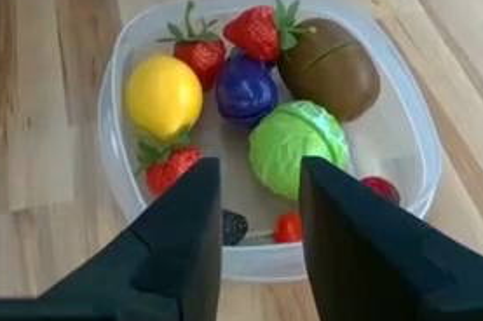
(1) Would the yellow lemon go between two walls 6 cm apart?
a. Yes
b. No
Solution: a
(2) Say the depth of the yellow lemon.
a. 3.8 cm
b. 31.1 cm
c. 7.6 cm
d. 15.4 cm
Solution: b
